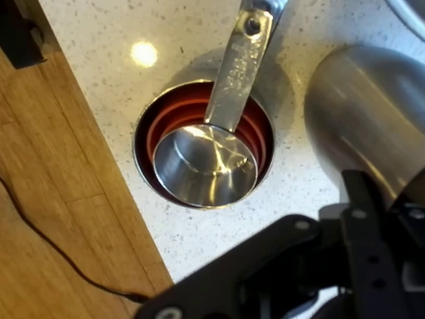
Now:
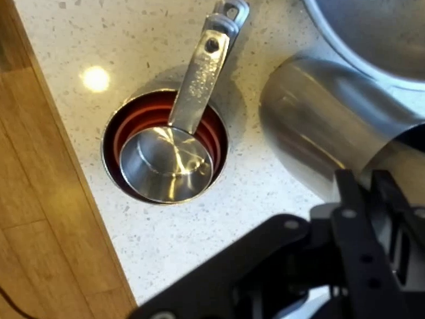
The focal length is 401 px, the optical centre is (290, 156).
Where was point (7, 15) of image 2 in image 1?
out of view
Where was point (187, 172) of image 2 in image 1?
[228, 171]
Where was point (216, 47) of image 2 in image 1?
[258, 29]
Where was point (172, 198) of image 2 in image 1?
[212, 202]
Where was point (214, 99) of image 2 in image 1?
[258, 87]
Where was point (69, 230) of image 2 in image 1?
[125, 204]
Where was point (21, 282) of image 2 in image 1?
[84, 251]
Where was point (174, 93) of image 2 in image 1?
[210, 85]
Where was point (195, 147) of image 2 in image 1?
[236, 145]
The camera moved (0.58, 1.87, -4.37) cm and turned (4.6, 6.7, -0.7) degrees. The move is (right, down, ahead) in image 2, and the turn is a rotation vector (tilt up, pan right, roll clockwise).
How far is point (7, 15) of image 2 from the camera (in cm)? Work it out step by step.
Match in image 1: out of view, so can't triangulate
Depth by eye ~ 107.5 cm
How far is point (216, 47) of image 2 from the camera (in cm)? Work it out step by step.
Match in image 1: (258, 29)
Lens distortion: small
With the camera's turn undone = (258, 29) rotated by (-4.6, -6.7, 0.7) degrees = (213, 61)
Disparity in y = 61 - 47 = 14 px
Pixels from centre = 61 - 156 = -95 px
Depth = (focal length * move down - pixels from centre * move ahead) / disparity = (401 * 1.87 - (-95) * (-4.37)) / 14 = (749.87 - 415.15) / 14 = 334.72 / 14 = 23.9 cm
